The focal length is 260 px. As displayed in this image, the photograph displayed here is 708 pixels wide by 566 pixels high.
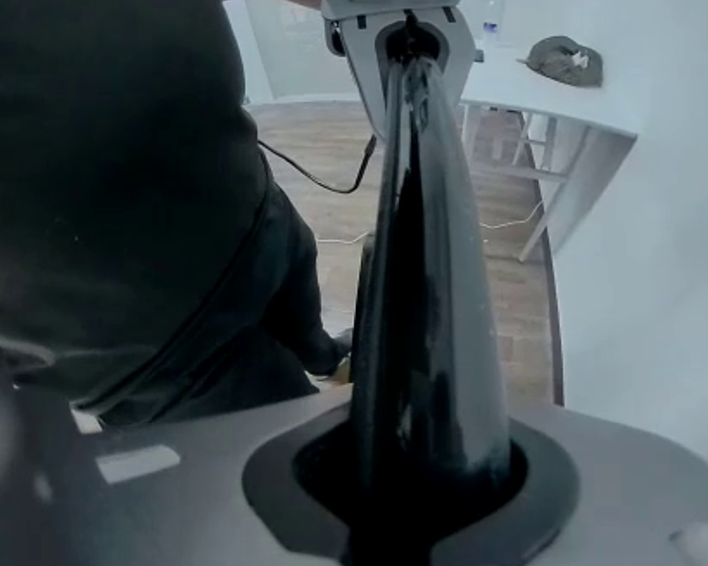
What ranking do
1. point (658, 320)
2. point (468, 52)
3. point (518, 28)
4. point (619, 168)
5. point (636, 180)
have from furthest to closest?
point (518, 28) > point (619, 168) > point (636, 180) > point (658, 320) > point (468, 52)

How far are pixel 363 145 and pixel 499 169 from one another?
1.319 metres

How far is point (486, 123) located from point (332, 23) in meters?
2.112

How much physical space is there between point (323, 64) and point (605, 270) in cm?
275.1

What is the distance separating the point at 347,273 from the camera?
1321mm

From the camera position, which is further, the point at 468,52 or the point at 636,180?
the point at 636,180

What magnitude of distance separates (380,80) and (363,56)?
2.4 cm

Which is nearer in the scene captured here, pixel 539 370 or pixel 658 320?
pixel 658 320

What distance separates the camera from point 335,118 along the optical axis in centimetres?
211.1

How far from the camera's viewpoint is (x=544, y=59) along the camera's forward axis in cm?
54.7

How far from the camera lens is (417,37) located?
0.463 ft

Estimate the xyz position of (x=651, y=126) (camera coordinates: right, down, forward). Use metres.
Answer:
(0.742, -0.395, 0.316)

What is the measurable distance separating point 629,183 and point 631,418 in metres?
0.652

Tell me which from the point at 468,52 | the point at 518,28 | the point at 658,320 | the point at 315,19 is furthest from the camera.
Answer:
the point at 315,19

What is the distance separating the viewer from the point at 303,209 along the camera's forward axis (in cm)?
161.6

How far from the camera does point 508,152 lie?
1.380 m

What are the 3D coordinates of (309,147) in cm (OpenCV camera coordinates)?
(-39.1, -106.8, 197.0)

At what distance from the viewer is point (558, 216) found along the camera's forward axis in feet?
3.015

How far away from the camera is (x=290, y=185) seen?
177.4 centimetres

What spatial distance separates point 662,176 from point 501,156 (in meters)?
1.251

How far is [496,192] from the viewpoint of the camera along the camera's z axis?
1.329 m

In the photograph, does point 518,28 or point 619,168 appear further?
point 518,28

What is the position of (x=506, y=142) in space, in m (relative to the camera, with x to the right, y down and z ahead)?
(1.040, -0.995, 1.454)
